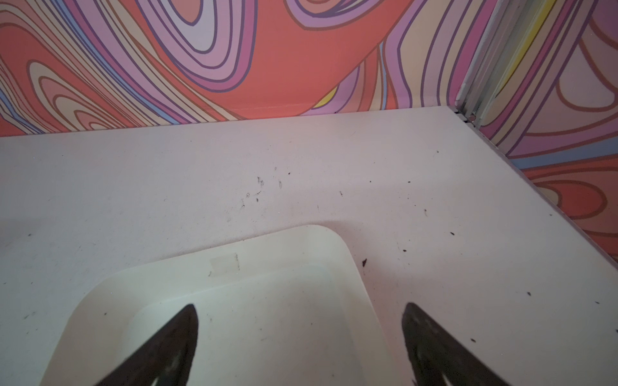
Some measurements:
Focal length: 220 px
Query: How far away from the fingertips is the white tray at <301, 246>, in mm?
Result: Roughly 84 millimetres.
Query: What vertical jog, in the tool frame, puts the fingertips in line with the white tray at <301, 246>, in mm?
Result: Down: 30 millimetres.
